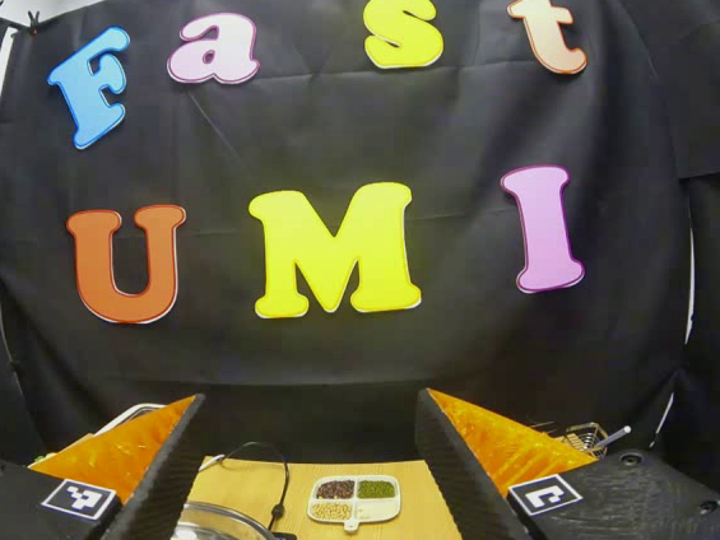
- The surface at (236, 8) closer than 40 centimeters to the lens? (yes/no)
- No
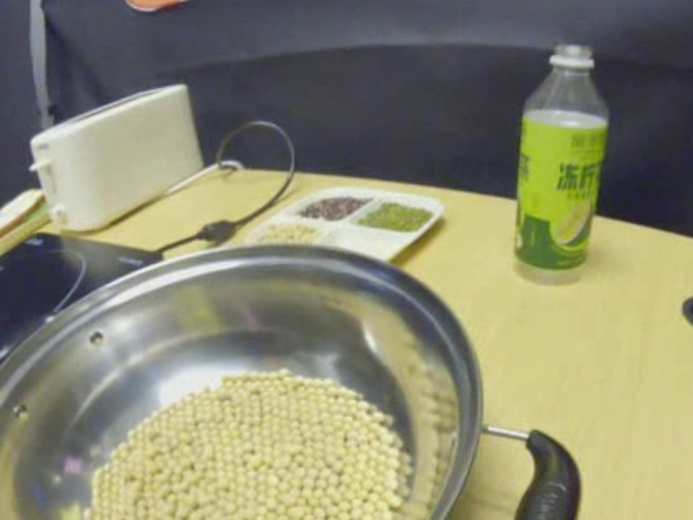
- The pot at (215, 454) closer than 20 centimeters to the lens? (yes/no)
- No
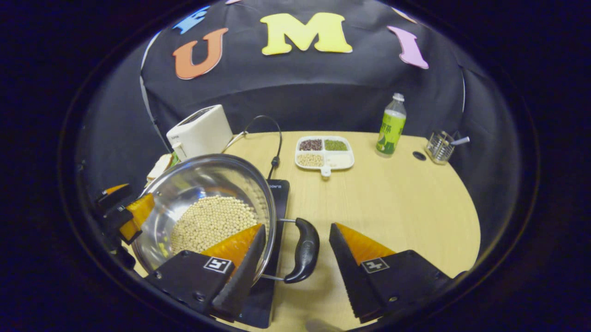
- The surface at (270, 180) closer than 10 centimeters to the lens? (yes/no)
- No
